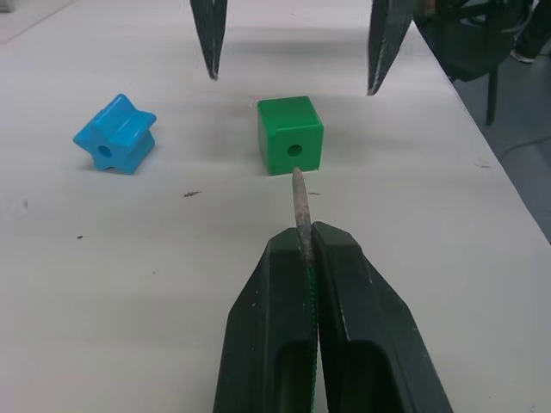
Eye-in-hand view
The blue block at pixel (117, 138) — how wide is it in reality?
Approx. 3.7 cm
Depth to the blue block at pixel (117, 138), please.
Approx. 16.2 cm
